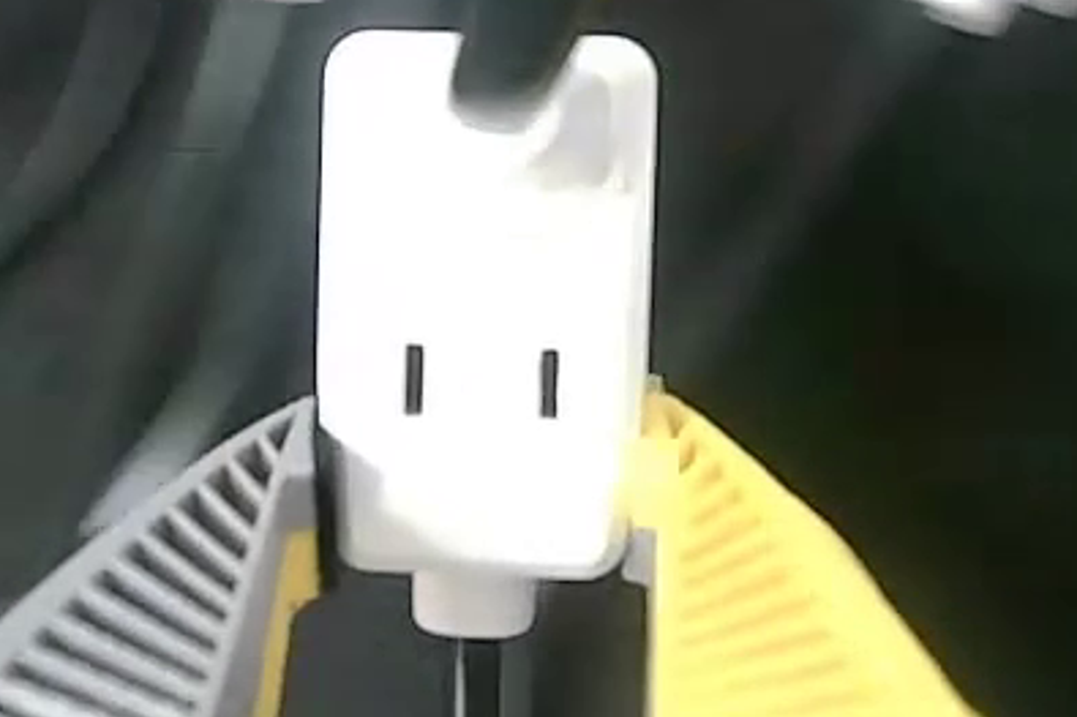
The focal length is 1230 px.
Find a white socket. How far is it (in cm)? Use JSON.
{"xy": [486, 268], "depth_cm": 11.9}
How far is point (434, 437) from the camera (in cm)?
12.0
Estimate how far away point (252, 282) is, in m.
0.181
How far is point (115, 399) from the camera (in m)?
0.182
